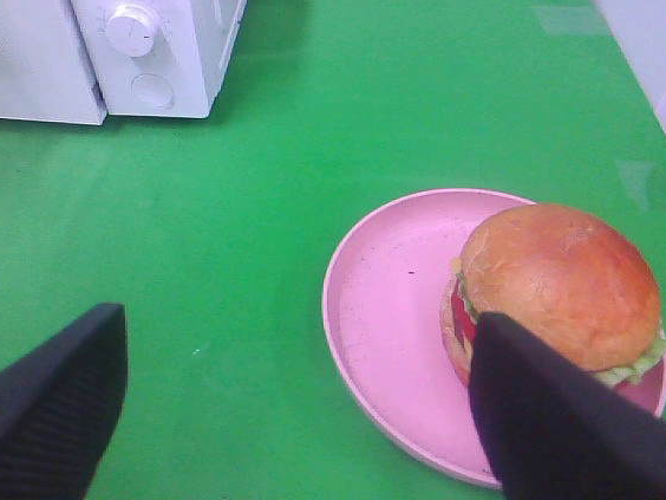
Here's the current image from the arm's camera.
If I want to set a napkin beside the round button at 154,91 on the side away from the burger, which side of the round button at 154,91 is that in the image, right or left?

left

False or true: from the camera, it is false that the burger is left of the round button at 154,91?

true

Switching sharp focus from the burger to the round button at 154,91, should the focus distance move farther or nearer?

farther

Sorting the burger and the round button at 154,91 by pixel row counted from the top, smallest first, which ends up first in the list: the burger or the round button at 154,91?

the round button

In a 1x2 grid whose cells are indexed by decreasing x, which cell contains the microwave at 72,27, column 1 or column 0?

column 1

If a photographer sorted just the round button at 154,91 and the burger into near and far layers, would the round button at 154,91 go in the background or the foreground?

the background

